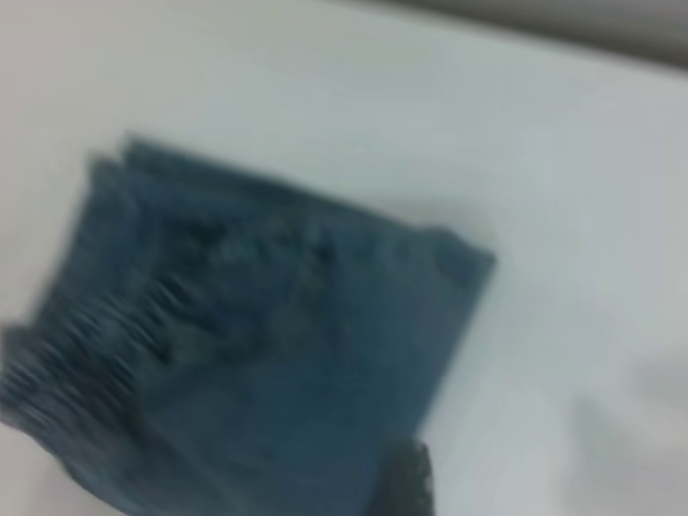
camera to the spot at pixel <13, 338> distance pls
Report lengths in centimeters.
about 55.1 cm

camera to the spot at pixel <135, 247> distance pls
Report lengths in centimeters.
about 53.2 cm

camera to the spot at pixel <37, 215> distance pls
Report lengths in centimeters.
about 57.4 cm

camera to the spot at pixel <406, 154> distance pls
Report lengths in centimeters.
about 50.8 cm

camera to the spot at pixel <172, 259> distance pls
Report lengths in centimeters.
about 52.0 cm

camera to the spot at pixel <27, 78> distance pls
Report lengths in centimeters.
about 59.7 cm

